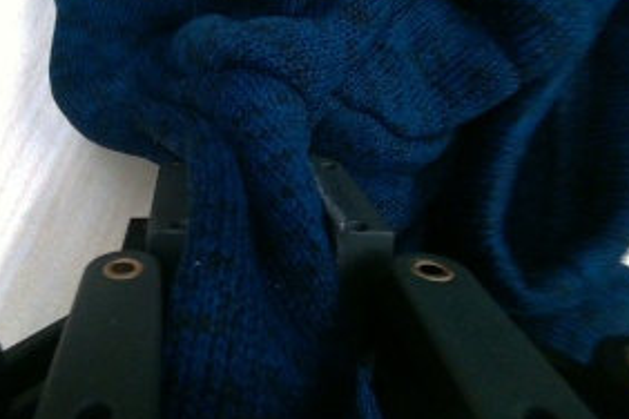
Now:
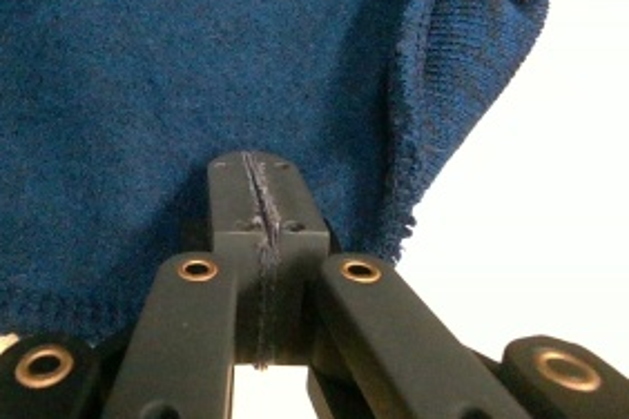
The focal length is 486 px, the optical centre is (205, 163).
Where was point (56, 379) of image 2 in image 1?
on the gripper
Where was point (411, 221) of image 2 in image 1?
out of view
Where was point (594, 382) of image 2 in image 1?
on the gripper
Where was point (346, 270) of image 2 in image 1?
on the gripper
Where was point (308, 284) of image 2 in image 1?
on the gripper
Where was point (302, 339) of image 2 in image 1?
on the gripper
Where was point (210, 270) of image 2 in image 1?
on the gripper
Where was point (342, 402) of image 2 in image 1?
on the gripper
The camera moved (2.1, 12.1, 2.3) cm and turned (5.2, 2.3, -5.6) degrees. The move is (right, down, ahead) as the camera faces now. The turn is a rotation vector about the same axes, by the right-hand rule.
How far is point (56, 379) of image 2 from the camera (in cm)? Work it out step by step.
Match in image 1: it moves with the camera, so can't triangulate
Estimated depth ≈ 5.5 cm
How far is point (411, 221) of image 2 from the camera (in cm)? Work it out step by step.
Match in image 1: out of view, so can't triangulate
Estimated depth ≈ 10.1 cm
